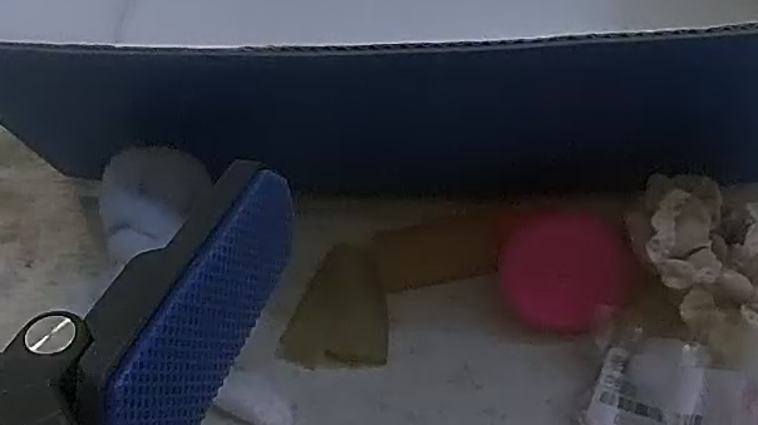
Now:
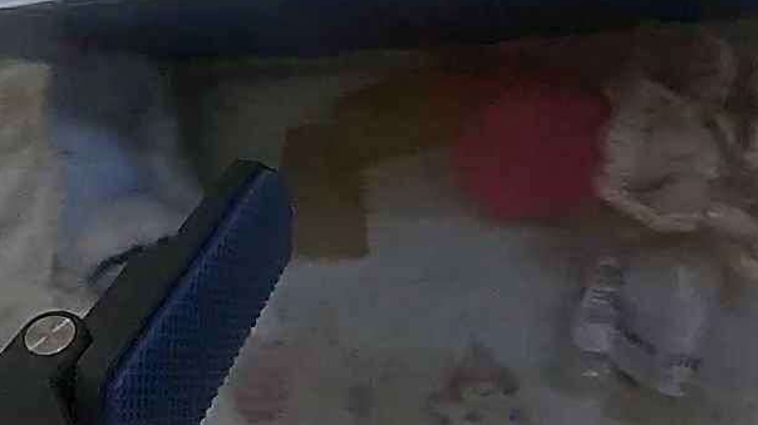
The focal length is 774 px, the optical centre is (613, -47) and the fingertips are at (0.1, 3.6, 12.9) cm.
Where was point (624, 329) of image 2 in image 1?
[631, 406]
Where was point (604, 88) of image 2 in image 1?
[617, 217]
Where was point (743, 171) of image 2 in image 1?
[737, 261]
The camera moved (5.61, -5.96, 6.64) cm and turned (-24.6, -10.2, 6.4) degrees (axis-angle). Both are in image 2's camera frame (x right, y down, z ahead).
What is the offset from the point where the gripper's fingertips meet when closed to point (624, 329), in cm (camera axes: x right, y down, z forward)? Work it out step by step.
Match in image 1: (631, 406)
Lens distortion: too large to triangulate
Estimated depth ≈ 19.2 cm
Right of the camera ≈ 0.3 cm
Down from the camera ≈ 10.2 cm
Offset = (right, down, depth) − fingertips = (0.3, 10.2, 19.2) − (0.1, 3.6, 12.9) = (0.2, 6.6, 6.3) cm
Between the fingers? no
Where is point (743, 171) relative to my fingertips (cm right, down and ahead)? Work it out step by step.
Match in image 1: (737, 261)
Lens distortion: large, but it has little effect on this depth
With the camera's turn undone = (737, 261) rotated by (24.6, 10.2, -6.4) degrees = (887, -103)
Shift in y = -103 − 171 = -274 px
Pixels from centre = -103 − (-47) = -56 px
Depth = (focal length × move down − pixels from centre × move ahead) ÷ shift = (774 × (-5.96) − (-56) × 6.64) ÷ (-274) = (-4613.04 − (-371.84)) ÷ (-274) = -4241.2 ÷ (-274) = 15.5 cm
Right of the camera ≈ 2.7 cm
Down from the camera ≈ 4.5 cm
Offset = (right, down, depth) − fingertips = (2.7, 4.5, 15.5) − (0.1, 3.6, 12.9) = (2.6, 0.9, 2.6) cm
Between the fingers? no
